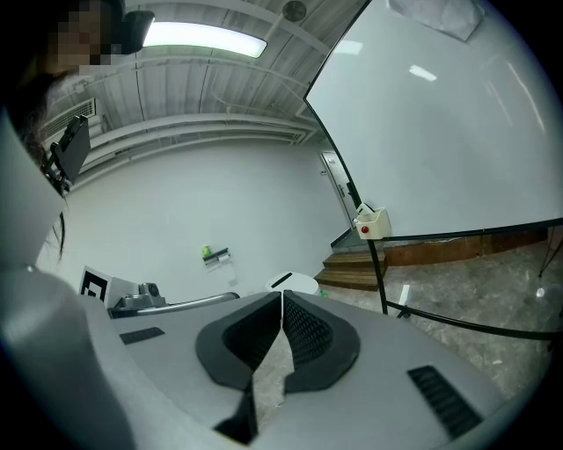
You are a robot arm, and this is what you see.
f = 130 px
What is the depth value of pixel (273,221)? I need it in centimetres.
183.2 cm
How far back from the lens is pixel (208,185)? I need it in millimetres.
1462 mm
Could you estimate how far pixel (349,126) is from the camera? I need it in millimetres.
470 mm
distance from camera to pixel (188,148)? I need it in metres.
1.391 m
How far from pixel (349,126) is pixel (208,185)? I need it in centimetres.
156.3 cm
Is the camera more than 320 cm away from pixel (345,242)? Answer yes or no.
no
